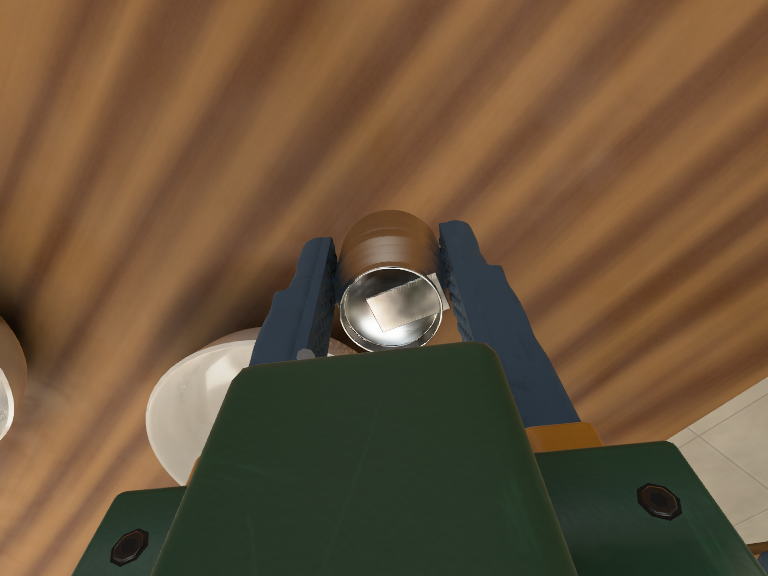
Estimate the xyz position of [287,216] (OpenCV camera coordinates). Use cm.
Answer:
(-5.5, -4.1, 24.9)

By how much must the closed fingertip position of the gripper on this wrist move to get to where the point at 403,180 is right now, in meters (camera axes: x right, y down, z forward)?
(0.009, -0.043, 0.070)

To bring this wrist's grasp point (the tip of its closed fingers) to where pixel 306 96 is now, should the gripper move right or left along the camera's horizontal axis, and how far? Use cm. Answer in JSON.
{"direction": "left", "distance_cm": 4.0}

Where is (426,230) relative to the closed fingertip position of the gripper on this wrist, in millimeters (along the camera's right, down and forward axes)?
(14, -6, -6)

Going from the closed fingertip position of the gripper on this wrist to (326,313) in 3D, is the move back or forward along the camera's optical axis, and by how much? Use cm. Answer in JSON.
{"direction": "back", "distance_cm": 3.2}

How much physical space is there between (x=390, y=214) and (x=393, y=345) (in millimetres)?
49

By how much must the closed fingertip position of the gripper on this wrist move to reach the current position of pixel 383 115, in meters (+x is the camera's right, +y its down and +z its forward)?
(-0.002, -0.072, 0.054)

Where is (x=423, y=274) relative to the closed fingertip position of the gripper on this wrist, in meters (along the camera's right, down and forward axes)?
(0.011, 0.011, -0.033)

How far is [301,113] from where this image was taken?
222mm

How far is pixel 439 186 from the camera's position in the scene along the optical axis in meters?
0.239

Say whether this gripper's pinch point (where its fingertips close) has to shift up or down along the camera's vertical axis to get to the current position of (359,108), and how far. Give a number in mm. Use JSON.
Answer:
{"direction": "up", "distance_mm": 75}

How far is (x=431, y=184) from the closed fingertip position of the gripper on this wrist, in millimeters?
85

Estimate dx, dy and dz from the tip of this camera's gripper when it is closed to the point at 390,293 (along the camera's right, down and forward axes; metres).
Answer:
(0.001, 0.016, -0.030)

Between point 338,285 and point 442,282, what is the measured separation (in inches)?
1.36

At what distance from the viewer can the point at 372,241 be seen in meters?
0.144

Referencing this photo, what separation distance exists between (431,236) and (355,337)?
4.7 centimetres

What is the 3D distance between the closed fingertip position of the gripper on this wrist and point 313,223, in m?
0.096

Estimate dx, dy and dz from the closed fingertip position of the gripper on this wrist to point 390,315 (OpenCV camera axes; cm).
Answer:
(0.1, 2.4, -2.6)

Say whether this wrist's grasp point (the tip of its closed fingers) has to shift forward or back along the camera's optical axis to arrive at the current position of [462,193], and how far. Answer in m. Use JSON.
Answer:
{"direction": "forward", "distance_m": 0.072}

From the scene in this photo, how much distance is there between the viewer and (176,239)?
25.8 centimetres
